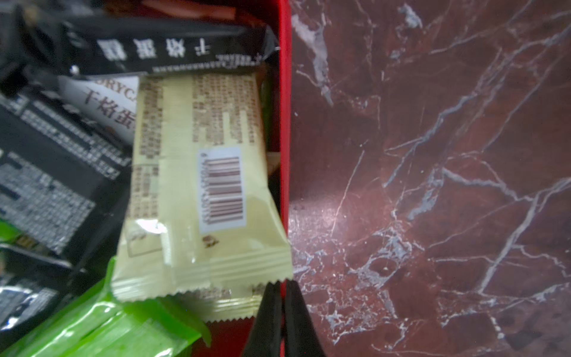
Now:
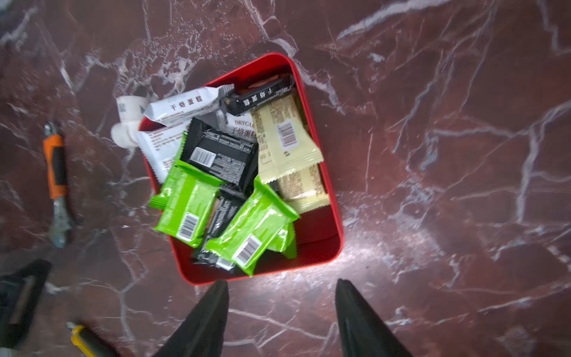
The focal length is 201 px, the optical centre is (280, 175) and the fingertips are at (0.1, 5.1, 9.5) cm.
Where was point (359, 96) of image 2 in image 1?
[364, 80]
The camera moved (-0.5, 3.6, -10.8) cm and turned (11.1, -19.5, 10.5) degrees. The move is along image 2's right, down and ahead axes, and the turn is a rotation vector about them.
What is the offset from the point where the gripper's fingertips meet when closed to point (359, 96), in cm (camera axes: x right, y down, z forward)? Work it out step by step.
In image 1: (364, 80)
Lens distortion: small
Corrected for the turn = (364, 80) rotated by (-11.1, 19.5, -10.5) degrees = (429, 88)
Disparity in x = 429 − 359 = 70 px
Pixels from centre = 429 − 280 = 149 px
Depth = (focal length × move right − pixels from centre × move ahead) ÷ disparity = (201 × (-0.5) − 149 × (-10.8)) ÷ 70 = (-100.5 − (-1609.2)) ÷ 70 = 1508.7 ÷ 70 = 21.6 cm
Right of the camera ≈ 8.6 cm
Down from the camera ≈ -7.9 cm
Offset = (right, down, depth) − fingertips = (8.6, -7.9, 21.6) − (0.1, 5.1, 9.5) = (8.5, -13.0, 12.1) cm
Would closing now pinch that exact spot? no
